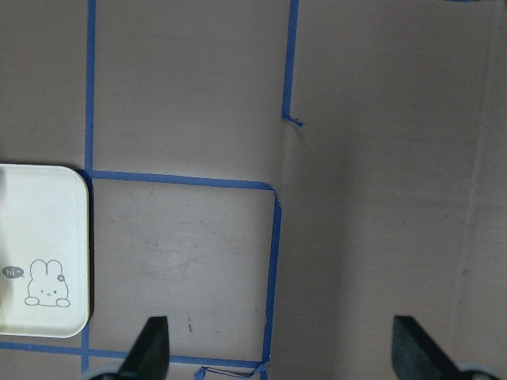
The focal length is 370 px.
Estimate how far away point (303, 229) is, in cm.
46.7
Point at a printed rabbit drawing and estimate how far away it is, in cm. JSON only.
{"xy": [48, 290], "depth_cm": 47.9}
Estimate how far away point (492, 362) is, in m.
0.48
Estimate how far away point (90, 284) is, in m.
0.48
